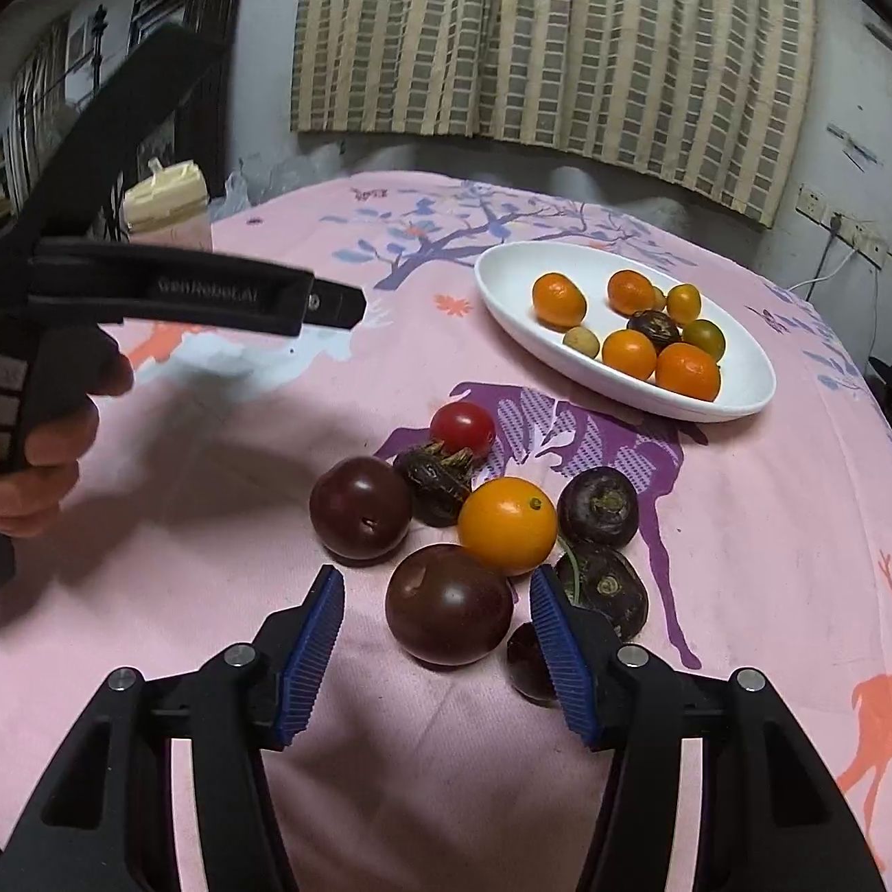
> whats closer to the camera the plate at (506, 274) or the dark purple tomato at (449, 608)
The dark purple tomato is closest.
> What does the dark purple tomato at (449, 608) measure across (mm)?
The dark purple tomato at (449, 608): about 41 mm.
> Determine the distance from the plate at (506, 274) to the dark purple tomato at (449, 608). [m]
0.298 m or so.
